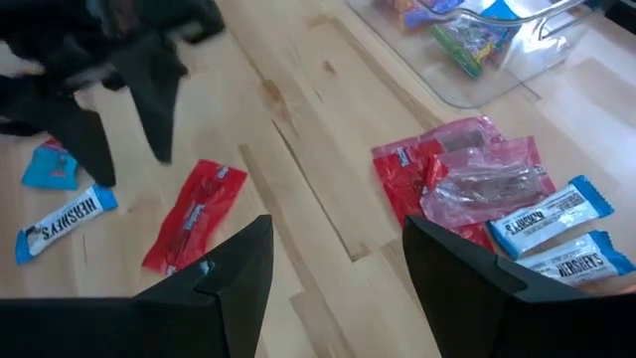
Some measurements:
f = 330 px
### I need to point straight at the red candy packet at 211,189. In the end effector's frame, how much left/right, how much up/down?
It's 11 centimetres to the left and 6 centimetres down in the gripper's frame.

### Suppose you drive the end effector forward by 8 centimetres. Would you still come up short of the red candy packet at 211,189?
Yes

